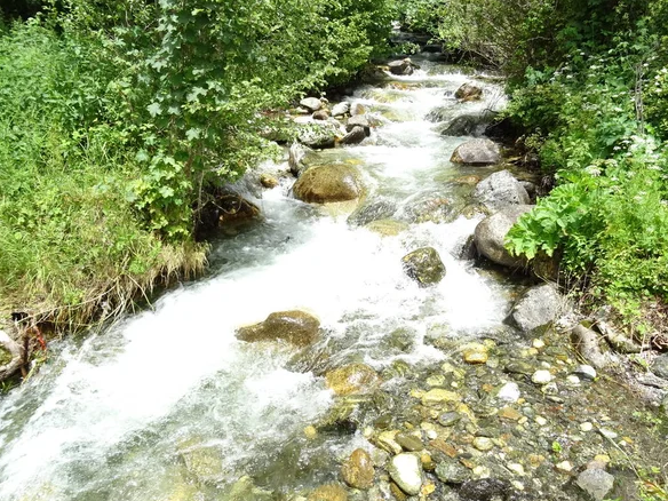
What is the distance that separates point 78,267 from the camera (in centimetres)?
510

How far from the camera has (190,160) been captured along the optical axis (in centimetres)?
555

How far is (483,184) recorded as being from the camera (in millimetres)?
7846

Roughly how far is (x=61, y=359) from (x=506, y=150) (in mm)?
9151

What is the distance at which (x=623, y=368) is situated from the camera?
13.9 feet

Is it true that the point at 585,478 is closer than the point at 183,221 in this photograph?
Yes

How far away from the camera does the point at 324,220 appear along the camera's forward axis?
8.01 meters

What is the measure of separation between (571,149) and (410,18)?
59.1 feet

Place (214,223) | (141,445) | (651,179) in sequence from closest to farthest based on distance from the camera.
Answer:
(141,445) < (651,179) < (214,223)

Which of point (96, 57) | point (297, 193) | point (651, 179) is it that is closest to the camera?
point (651, 179)

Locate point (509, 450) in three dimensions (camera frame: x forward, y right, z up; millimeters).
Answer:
(3596, 1408, -1601)

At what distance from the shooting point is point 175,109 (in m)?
5.09

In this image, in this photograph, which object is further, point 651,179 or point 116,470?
point 651,179

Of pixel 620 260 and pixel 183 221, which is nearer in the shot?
pixel 620 260

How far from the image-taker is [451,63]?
757 inches

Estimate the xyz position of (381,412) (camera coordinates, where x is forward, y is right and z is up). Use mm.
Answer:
(4090, 433, -1477)

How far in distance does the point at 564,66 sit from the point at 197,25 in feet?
21.4

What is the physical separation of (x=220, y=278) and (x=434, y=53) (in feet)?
62.9

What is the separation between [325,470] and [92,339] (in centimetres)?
321

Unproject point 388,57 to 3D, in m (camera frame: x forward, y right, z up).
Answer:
(19.64, 2.39, 8.49)

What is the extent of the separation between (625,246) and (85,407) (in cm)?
559

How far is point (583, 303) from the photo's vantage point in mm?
4843

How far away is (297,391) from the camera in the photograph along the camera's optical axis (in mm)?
4457
